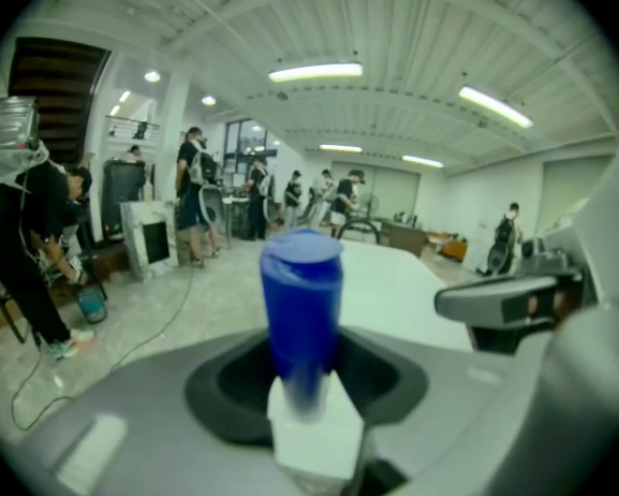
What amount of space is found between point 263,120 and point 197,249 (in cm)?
327.9

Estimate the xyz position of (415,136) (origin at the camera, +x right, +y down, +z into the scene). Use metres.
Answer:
(2.576, -2.663, 3.049)

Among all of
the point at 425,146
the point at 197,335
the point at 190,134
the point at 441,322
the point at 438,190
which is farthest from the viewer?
the point at 438,190

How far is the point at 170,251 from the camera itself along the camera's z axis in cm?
144.1

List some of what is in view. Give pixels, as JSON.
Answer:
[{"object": "blue cap", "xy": [300, 295]}]

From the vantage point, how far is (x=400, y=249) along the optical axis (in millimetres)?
1897

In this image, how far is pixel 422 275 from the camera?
0.974 meters

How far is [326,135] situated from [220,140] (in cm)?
596.2

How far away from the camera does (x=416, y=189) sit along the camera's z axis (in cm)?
514.2

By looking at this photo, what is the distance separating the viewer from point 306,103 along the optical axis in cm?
252.9

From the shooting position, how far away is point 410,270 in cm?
115.1

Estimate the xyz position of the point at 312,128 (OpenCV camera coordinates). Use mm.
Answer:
(106, -3162, 3692)

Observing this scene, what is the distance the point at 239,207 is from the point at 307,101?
2.339 metres

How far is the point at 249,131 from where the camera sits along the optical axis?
6205 mm

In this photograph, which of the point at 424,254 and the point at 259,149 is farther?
the point at 259,149

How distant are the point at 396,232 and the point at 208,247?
271.4 centimetres

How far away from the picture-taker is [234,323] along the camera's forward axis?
103.1 centimetres

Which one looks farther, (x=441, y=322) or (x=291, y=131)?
(x=291, y=131)
